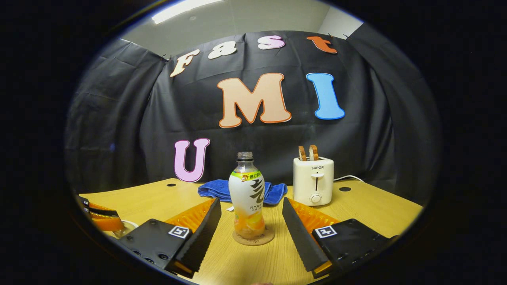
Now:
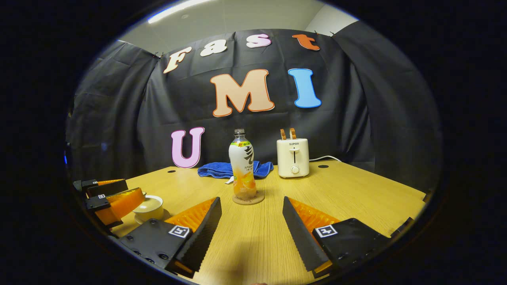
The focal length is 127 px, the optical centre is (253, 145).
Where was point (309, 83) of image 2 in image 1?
[331, 90]
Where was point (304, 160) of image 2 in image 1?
[327, 186]
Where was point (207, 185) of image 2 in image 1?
hidden
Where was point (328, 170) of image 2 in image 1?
[351, 193]
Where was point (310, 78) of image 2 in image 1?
[331, 84]
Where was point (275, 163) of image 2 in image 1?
[290, 184]
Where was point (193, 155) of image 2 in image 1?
[197, 169]
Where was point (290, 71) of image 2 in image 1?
[308, 76]
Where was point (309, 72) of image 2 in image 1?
[330, 77]
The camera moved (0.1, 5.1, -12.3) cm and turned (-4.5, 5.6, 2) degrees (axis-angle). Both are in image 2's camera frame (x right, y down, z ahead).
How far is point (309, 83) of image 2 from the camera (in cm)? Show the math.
Match in image 1: (331, 90)
Lens distortion: too large to triangulate
Depth by eye ≈ 76.3 cm
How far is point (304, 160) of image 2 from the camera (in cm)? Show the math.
Match in image 1: (327, 186)
Lens distortion: too large to triangulate
Depth by eye ≈ 51.9 cm
